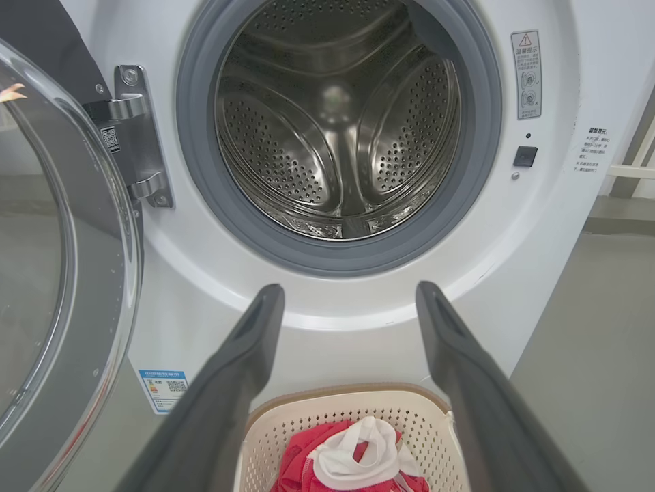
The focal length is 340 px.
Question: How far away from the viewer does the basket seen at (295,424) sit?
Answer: 48.3 cm

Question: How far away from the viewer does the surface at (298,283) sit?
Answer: 44.4 cm

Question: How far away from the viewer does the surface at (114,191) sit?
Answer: 20.3 cm

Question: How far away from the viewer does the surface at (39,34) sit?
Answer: 21.8 cm

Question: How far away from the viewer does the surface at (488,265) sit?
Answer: 40.9 cm

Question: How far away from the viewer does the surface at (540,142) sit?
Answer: 33.9 cm

